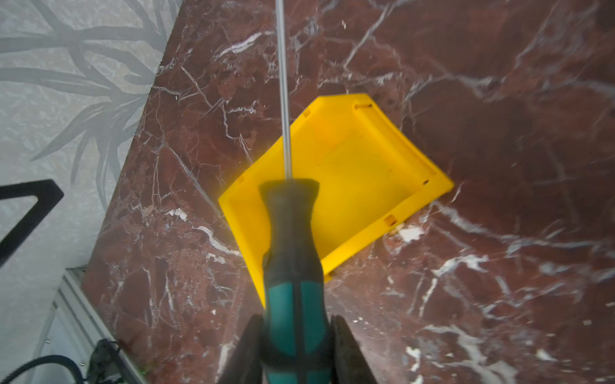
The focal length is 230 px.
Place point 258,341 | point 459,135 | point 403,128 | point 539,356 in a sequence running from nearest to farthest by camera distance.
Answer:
1. point 258,341
2. point 539,356
3. point 459,135
4. point 403,128

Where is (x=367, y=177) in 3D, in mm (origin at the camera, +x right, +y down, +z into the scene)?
(66, -14, 260)

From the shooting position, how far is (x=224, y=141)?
1.191 ft

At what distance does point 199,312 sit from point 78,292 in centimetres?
36.6

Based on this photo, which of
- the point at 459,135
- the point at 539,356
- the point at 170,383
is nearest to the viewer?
the point at 539,356

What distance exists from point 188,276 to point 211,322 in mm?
75

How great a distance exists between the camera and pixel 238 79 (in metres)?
0.377

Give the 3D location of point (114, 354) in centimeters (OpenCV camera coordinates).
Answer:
(-32.8, 25.9, 37.1)

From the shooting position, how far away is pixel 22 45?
367 mm

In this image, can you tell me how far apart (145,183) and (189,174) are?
0.125 m

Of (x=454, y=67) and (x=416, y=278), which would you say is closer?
(x=416, y=278)

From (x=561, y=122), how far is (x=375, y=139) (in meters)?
0.149

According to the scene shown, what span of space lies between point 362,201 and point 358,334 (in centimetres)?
12.6

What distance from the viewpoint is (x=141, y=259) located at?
397mm

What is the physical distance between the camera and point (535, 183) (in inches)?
8.01

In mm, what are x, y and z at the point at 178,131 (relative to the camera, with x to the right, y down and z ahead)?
(-242, -105, 417)

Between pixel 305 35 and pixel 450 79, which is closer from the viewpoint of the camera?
pixel 450 79

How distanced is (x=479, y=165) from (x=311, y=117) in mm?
161

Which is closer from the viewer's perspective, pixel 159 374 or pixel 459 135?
pixel 159 374

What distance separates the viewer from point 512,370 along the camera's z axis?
187mm

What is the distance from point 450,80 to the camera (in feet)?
0.804

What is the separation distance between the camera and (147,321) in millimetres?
363

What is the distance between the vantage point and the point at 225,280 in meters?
0.314
